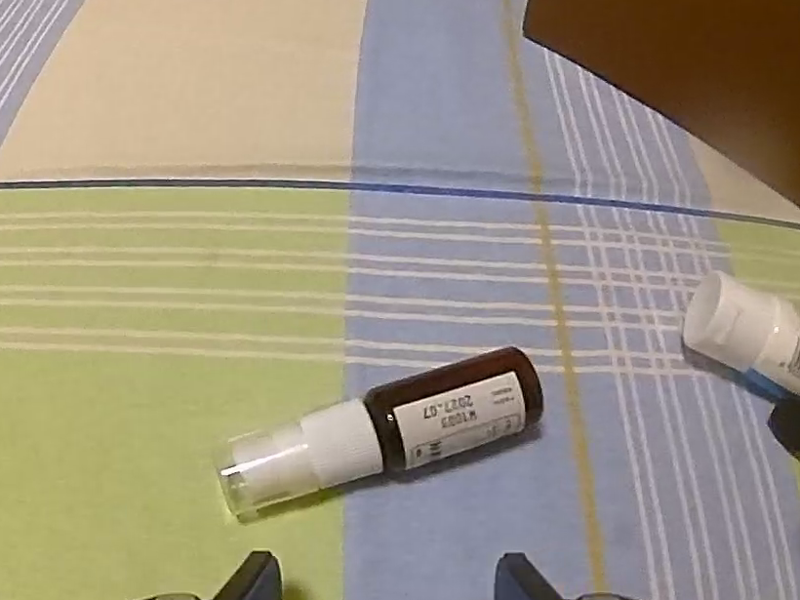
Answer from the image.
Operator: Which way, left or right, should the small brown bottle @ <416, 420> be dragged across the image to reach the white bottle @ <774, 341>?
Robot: right
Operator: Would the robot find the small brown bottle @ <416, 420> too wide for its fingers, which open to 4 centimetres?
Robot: no
